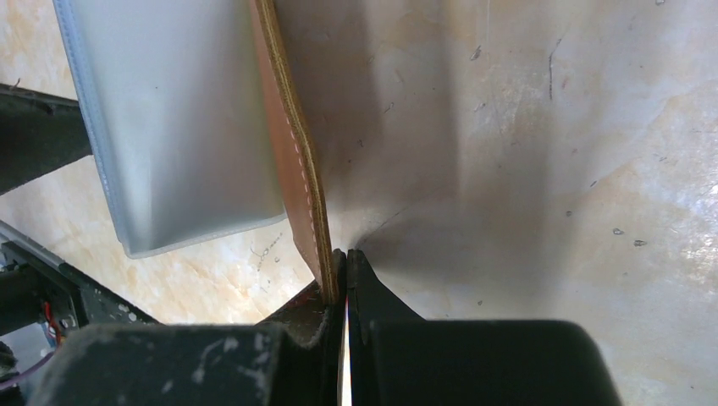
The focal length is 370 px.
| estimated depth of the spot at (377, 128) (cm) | 13.2 |
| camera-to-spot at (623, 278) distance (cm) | 10.1 |
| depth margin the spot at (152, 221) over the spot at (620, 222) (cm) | 3.3 |
